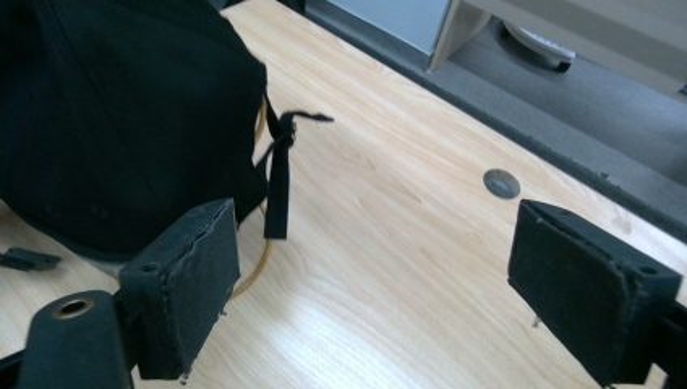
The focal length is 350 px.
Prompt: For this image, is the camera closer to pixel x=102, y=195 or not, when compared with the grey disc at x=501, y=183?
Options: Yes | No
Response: Yes

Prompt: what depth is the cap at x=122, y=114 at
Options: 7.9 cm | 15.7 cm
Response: 15.7 cm

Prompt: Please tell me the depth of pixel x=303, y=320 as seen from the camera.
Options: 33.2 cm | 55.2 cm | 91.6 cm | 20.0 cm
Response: 33.2 cm

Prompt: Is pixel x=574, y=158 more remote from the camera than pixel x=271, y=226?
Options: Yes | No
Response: Yes

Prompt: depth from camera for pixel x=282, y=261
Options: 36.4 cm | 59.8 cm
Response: 36.4 cm

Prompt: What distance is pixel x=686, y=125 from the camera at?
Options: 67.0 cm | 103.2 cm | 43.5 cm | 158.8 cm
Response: 158.8 cm

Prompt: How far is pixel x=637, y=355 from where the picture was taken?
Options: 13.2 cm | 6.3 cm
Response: 6.3 cm

